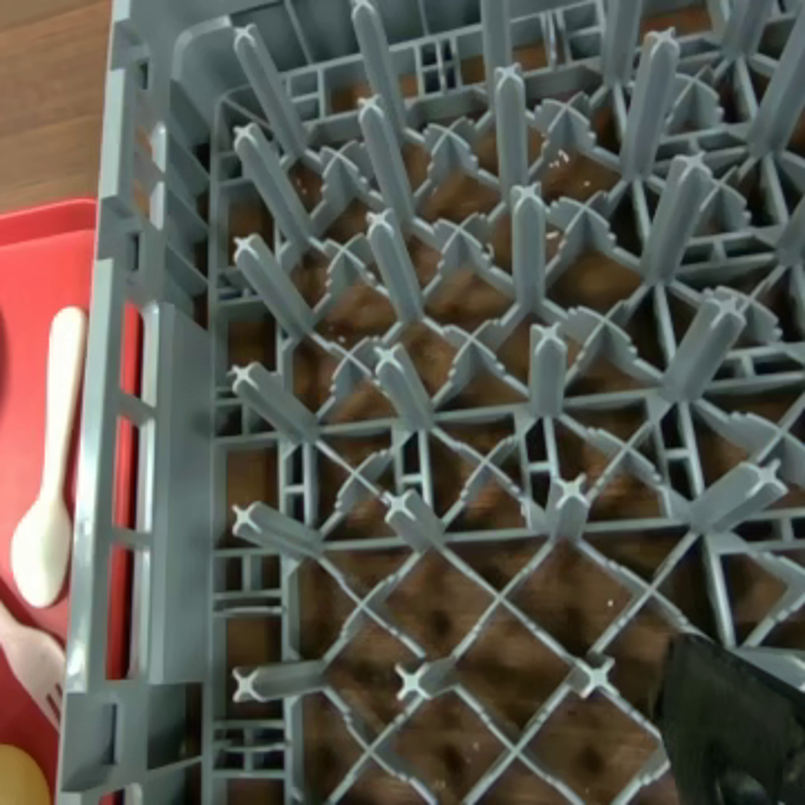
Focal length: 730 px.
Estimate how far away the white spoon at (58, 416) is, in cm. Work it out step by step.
Actual span ~ 15.8 cm
Edges: (32, 605), (74, 306)
Span in pixels = sqrt((74 - 32)**2 + (605 - 306)**2) = 302 px
Depth = focal length * actual span / span in pixels = 730 * 15.8 / 302 = 38.2 cm
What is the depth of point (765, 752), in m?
0.073
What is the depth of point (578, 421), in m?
0.304
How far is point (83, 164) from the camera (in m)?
0.446
